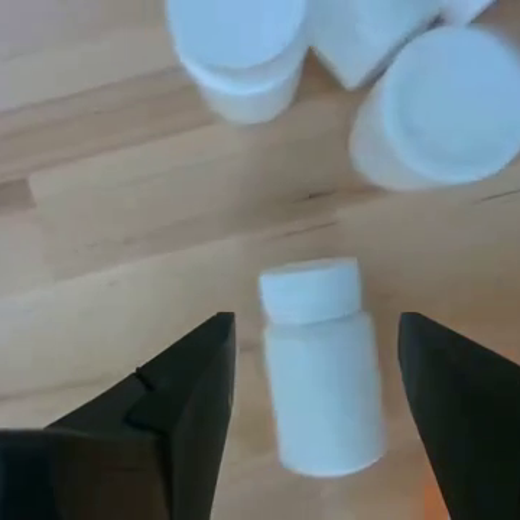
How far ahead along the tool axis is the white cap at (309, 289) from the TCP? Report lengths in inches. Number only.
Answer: 1.8
